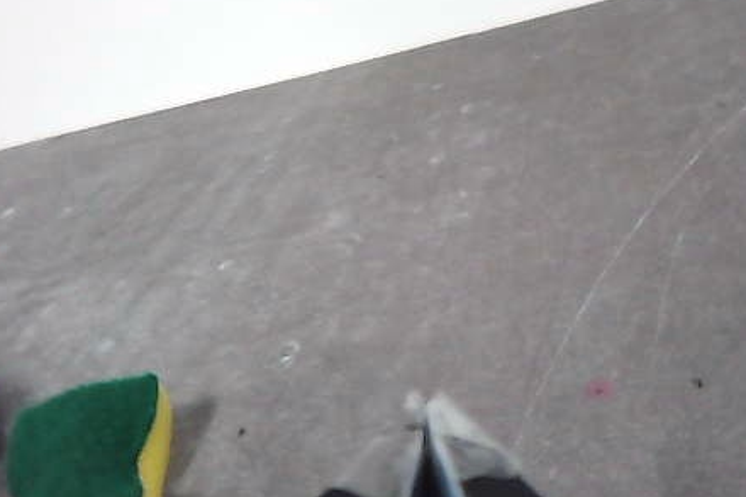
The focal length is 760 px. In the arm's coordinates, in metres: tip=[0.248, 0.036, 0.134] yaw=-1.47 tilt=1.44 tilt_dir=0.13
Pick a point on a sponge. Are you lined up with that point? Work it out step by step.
Sponge: at (73, 484)
Going straight down, the gripper lands: below the picture
Offset right in the picture: about -0.160 m
Offset up in the picture: about 0.114 m
Picture right, in the arm's axes = (cos(yaw), sin(yaw)) = (cos(-1.47), sin(-1.47)) = (0.101, -0.995)
Picture up, in the arm's axes = (-sin(yaw), cos(yaw)) = (0.995, 0.101)
Move = offset right * picture right + offset up * picture up = -0.160 * (0.101, -0.995) + 0.114 * (0.995, 0.101) = (0.097, 0.171) m
Goal = tip + move = (0.248, 0.036) + (0.097, 0.171) = (0.345, 0.207) m
Distance to move = sqrt(0.097^2 + 0.171^2) = 0.197 m
Lined up (within 0.02 m)? 0.197 >= 0.02, so no
